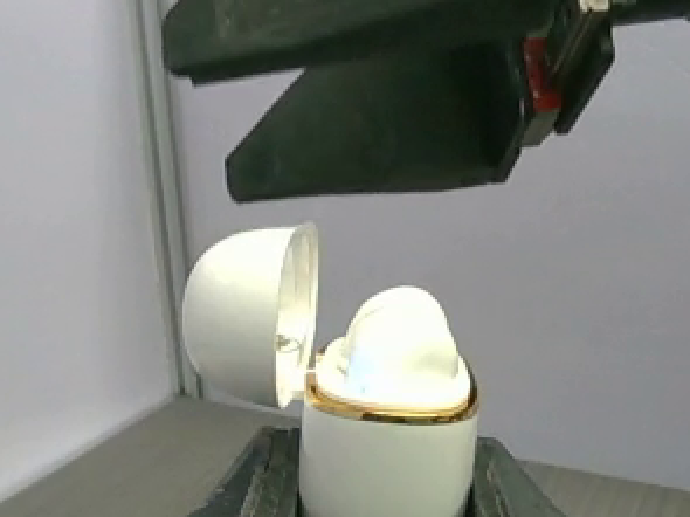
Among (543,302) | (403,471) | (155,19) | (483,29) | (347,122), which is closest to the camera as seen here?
(403,471)

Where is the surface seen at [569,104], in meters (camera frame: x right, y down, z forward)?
(0.057, -0.039, 0.232)

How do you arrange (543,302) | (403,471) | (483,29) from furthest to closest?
1. (543,302)
2. (483,29)
3. (403,471)

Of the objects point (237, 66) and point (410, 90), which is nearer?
point (237, 66)

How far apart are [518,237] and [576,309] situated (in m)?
0.085

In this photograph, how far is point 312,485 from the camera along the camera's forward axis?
0.376 feet

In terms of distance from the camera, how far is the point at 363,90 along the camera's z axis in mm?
269

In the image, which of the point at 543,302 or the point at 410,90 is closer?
the point at 410,90

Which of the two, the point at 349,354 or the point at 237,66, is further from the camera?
the point at 237,66

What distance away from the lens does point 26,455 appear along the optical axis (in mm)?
888

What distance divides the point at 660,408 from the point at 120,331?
0.557 m

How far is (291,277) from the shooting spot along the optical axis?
0.133 meters

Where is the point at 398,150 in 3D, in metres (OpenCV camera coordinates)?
(0.016, -0.030, 0.264)

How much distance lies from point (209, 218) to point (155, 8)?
21.8cm

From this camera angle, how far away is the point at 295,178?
263 mm

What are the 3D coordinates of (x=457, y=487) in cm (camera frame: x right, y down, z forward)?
(1.4, 2.9, 11.3)

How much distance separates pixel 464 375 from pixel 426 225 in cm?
76.9

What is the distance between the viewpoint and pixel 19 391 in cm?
87.4

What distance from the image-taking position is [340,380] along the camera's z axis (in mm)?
111

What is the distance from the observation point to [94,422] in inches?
37.94

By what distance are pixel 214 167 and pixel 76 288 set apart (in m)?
0.190

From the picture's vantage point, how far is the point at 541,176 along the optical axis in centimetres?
81.3

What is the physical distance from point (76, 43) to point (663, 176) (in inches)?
21.82
